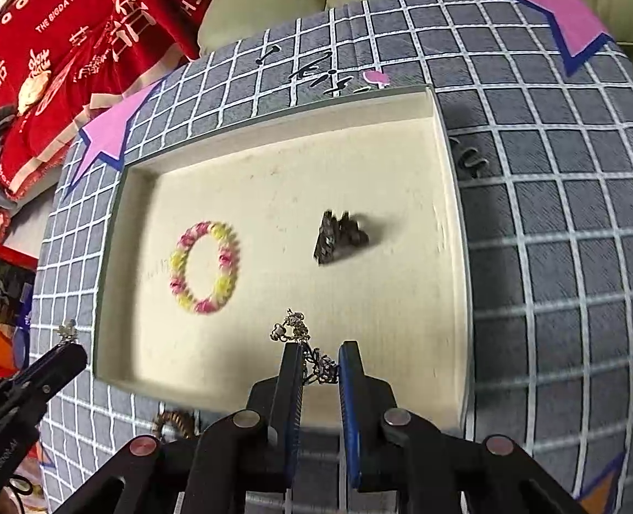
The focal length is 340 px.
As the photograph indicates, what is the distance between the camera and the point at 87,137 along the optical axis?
0.43 m

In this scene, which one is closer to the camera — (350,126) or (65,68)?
(350,126)

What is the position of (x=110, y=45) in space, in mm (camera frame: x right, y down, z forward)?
(-609, -634, 719)

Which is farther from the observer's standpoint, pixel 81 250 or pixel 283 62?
pixel 81 250

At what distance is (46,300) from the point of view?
35.6 cm

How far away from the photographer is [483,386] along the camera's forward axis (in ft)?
0.56

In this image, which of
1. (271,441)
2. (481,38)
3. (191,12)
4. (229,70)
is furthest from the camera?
(191,12)

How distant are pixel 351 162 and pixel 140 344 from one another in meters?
0.23

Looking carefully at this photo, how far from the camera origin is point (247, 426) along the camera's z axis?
0.07 m

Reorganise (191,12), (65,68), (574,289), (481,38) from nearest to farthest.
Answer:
1. (574,289)
2. (481,38)
3. (191,12)
4. (65,68)

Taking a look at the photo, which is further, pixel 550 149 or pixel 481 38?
pixel 481 38

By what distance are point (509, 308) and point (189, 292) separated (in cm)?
23.0

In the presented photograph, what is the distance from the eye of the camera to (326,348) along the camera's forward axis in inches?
8.16

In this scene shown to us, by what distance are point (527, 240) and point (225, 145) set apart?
241 millimetres

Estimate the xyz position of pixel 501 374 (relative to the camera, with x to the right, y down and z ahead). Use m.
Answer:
(0.108, 0.068, 0.168)

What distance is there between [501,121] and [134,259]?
0.34 m

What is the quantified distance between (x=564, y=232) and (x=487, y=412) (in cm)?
12.3

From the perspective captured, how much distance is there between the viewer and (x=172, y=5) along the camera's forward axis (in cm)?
56.4

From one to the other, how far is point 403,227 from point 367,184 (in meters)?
0.04

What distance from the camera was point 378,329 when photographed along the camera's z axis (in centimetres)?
19.9

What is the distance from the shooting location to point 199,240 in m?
0.27

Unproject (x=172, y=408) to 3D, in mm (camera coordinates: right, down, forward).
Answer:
(-119, 123, 240)

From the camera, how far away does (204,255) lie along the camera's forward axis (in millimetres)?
260
